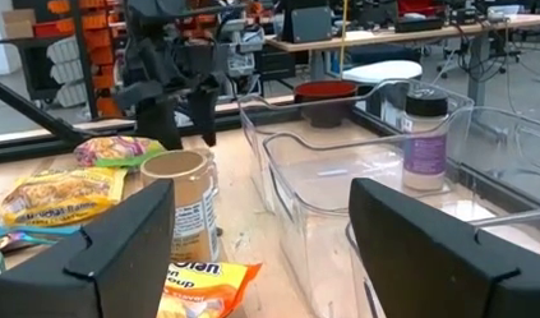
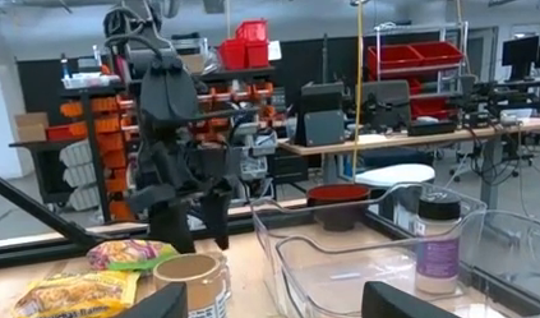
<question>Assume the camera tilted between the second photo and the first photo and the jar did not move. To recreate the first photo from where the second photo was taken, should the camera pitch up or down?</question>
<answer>down</answer>
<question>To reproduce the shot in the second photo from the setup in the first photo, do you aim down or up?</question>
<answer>up</answer>
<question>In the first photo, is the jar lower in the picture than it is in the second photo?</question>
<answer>no</answer>
